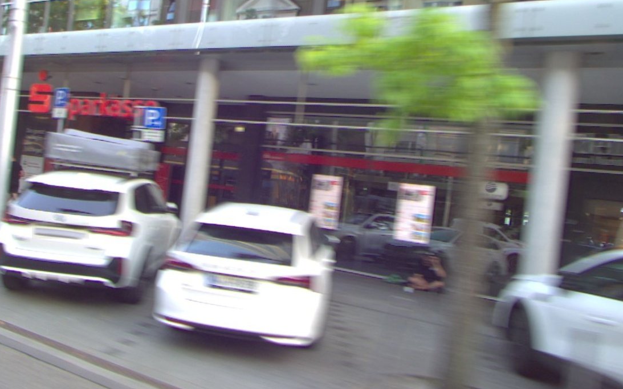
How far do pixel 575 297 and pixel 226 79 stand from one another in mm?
8747

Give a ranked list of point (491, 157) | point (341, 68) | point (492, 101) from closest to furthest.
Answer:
point (492, 101) < point (341, 68) < point (491, 157)

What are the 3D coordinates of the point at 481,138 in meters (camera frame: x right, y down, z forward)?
(1.42, -0.45, 4.95)

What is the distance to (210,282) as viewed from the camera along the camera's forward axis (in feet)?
17.6

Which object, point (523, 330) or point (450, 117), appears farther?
point (523, 330)

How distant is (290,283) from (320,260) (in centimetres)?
105

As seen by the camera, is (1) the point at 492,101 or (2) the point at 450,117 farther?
(2) the point at 450,117

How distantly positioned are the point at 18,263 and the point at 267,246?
3107 millimetres

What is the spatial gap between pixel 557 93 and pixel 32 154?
15.9m

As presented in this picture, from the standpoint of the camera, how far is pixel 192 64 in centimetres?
1199

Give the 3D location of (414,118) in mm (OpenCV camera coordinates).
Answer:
(873, -631, 5012)

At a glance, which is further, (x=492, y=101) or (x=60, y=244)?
(x=60, y=244)

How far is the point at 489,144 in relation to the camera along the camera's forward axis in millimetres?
4935

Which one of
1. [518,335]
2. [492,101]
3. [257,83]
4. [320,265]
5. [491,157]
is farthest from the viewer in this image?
[257,83]

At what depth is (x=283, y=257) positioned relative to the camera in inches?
219

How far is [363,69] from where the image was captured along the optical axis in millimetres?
4712

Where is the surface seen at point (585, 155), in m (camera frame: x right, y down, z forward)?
(5.06, -0.70, 11.09)

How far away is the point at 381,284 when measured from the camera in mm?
11992

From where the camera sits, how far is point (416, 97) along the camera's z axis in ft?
14.3

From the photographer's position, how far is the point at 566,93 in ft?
27.7

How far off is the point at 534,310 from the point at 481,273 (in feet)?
5.30

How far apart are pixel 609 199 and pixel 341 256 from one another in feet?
17.5

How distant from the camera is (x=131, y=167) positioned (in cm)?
736
